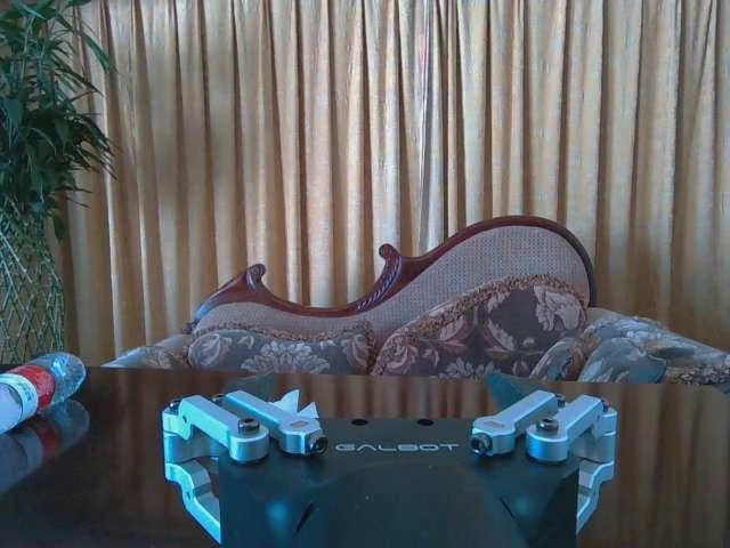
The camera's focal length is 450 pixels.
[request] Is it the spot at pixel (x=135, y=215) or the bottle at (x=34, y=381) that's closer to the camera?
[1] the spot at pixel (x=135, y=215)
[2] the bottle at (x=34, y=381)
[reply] 2
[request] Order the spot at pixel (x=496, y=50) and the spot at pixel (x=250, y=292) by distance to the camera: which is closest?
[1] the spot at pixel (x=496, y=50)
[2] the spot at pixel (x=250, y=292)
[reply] 2
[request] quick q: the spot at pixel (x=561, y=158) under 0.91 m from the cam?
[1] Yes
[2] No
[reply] 2
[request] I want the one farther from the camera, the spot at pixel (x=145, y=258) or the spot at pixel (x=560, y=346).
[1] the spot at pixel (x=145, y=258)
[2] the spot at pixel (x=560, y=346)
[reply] 1
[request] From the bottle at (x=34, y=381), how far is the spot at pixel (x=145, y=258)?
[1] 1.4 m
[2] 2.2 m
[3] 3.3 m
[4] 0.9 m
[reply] 2
